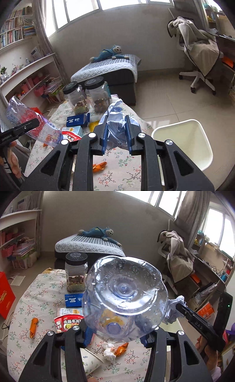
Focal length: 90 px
Question: Please tell me the depth of the white bin at (x=183, y=141) as seen from the camera.
Answer: Approx. 11.9 inches

Question: What is the distance between the camera and the spot at (x=169, y=152)?
Answer: Approx. 2.0 inches

Question: How far is the blue wad at (x=116, y=121) to the white bin at (x=183, y=141)?
Answer: Approx. 16.4 inches

Question: So how far is the spot at (x=146, y=120) from the spot at (x=59, y=112)?
Answer: Approx. 25.9 inches

Question: i need the depth for the spot at (x=93, y=121)
Answer: Approx. 16.0 inches

Question: Guess how far the spot at (x=59, y=112) is from the lens.
Answer: Approx. 21.3 inches

